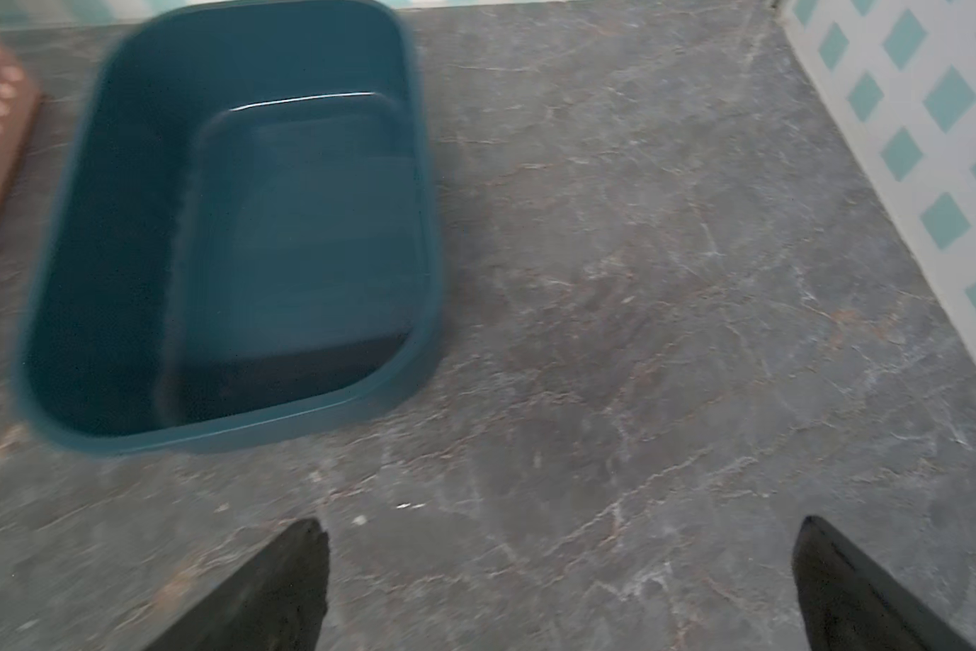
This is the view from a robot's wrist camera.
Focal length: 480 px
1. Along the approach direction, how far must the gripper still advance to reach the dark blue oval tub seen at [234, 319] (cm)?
16.3 cm in the pointing direction.
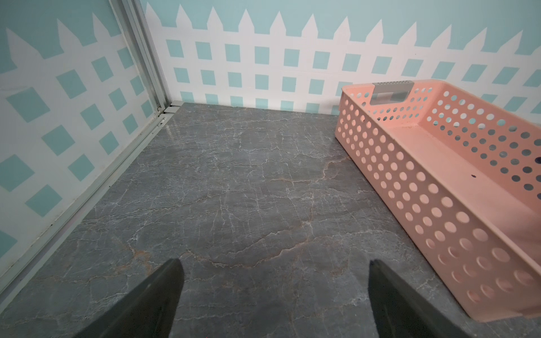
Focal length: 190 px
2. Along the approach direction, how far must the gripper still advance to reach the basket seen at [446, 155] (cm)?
22.8 cm in the pointing direction.
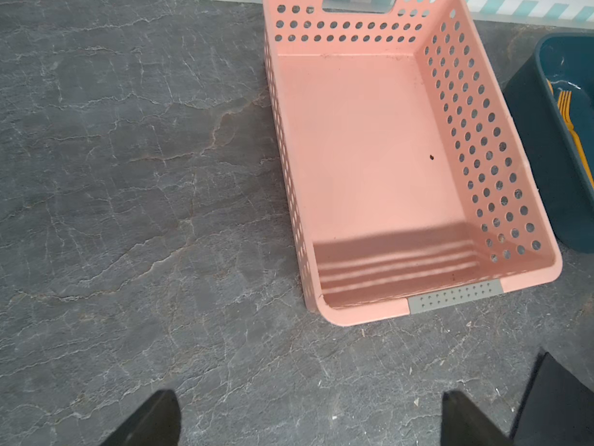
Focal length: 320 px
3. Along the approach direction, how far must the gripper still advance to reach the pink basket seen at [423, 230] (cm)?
23.8 cm in the pointing direction.
